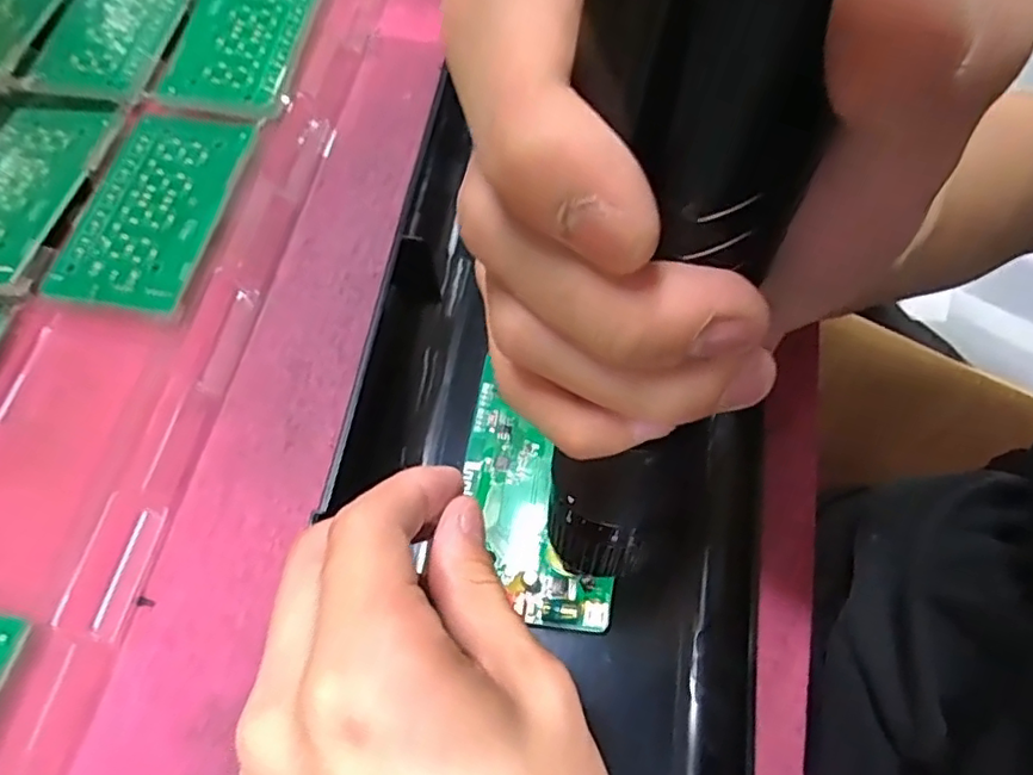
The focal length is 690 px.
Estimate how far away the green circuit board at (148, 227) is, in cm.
30.6
